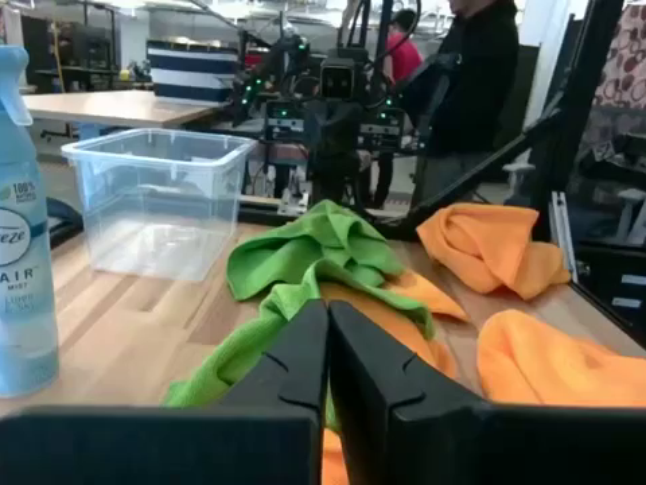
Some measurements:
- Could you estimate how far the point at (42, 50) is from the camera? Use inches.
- 170.5in
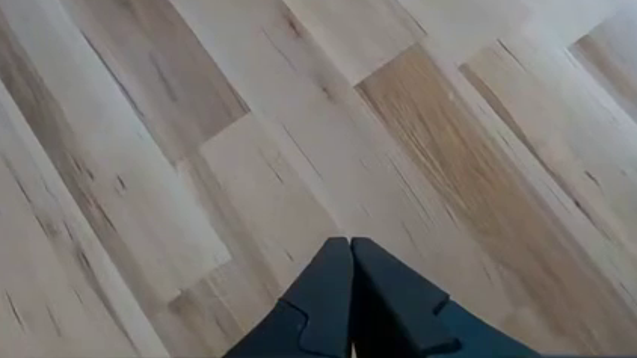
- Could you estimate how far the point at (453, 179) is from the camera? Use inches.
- 8.5in
